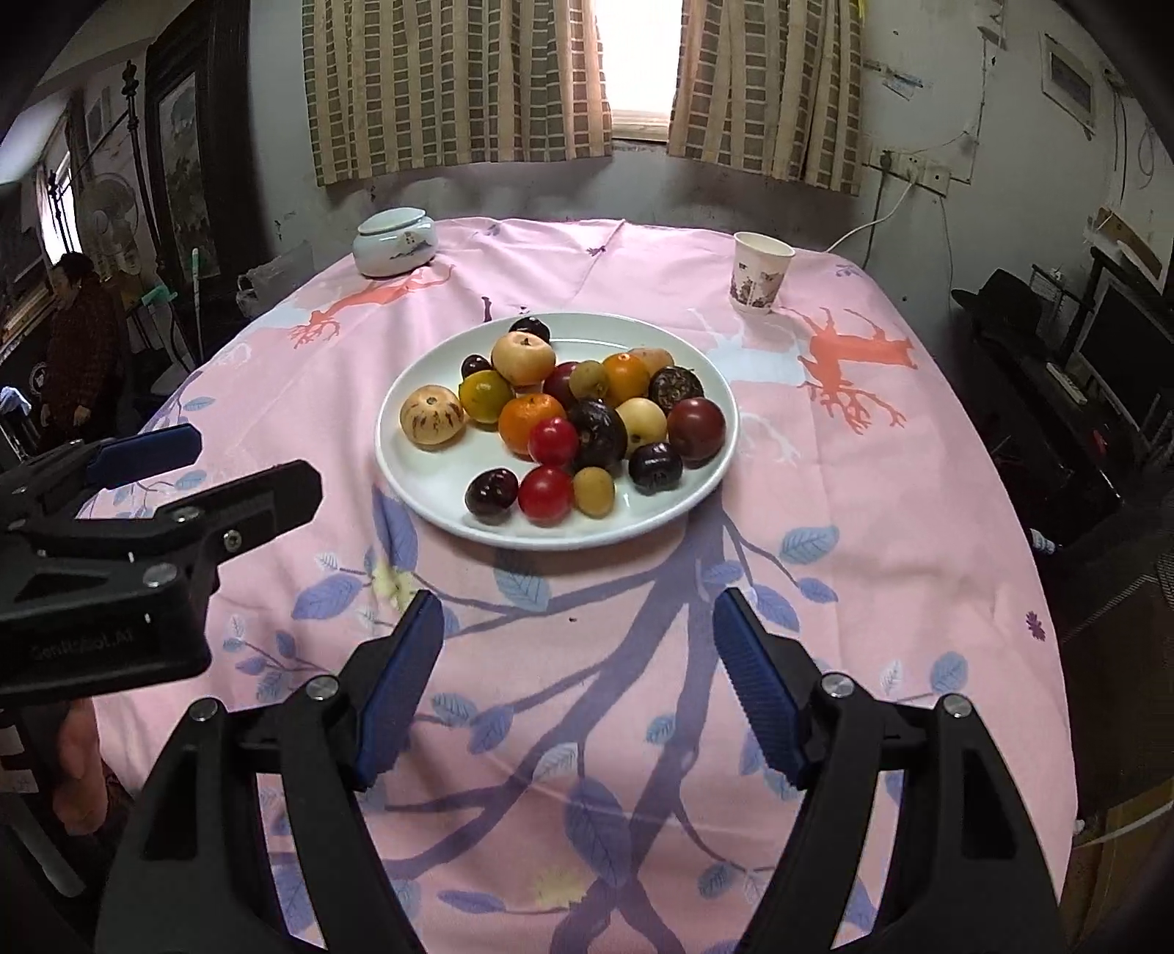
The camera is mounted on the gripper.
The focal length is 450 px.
- Which image direction, left or right, takes a centred tool toward the white ceramic jar?
- left
- After a horizontal flip of the picture, would the paper cup sit further to the right or left than the white ceramic jar?
- left
- To pass between the red tomato at (548, 492) and the paper cup without going around either, which side of the red tomato at (548, 492) should the fingers skim past, left or right?
- right
- Taking image rows numbered from the top, is the row of the paper cup minus the row of the red tomato at (548, 492) negative or positive?
- negative
- Would the red tomato at (548, 492) need a longer hook than the white ceramic jar to pull it in to the camera?
- no
